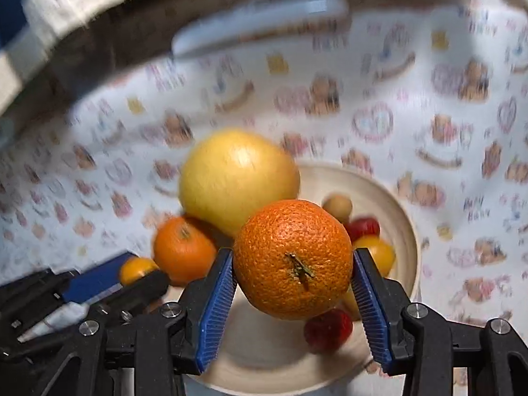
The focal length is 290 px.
With the gripper opened to 20 mm, will the mandarin at x=292, y=253 fit between the fingers?
No
hey which is further back, the mandarin at x=292, y=253 or the big yellow pomelo at x=234, y=173
The big yellow pomelo
Depth-wise, which is further back, the plate or the bear-print cloth?
The bear-print cloth
